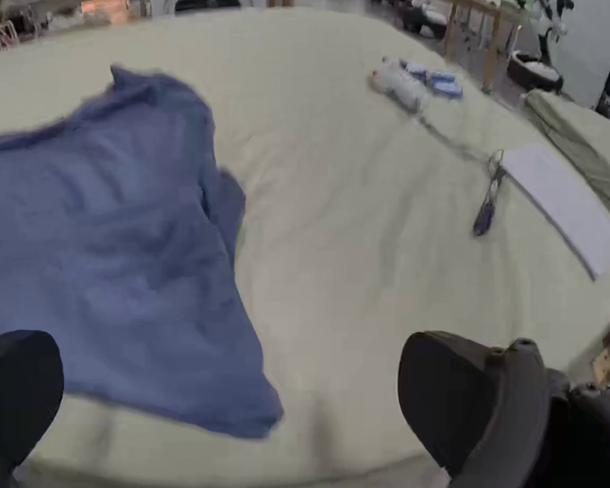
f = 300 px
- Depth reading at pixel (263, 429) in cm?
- 17.1 centimetres.
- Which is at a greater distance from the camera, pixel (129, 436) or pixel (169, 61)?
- Pixel (169, 61).
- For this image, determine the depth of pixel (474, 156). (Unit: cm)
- 38.1 centimetres.
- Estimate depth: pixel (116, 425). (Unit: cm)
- 15.3 centimetres.
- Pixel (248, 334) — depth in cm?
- 19.9 centimetres.
